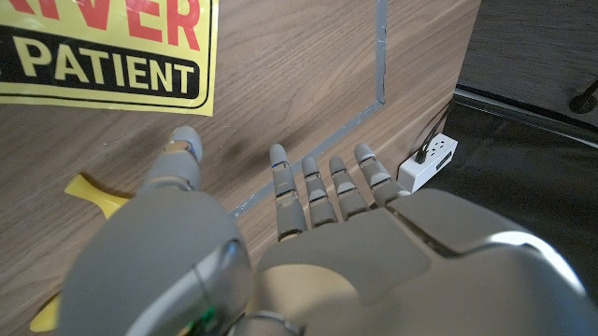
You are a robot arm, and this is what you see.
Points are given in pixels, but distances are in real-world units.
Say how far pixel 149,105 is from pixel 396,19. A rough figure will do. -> 30 cm
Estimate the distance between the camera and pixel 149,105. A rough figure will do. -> 18 cm
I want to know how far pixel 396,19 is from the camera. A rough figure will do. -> 27 cm
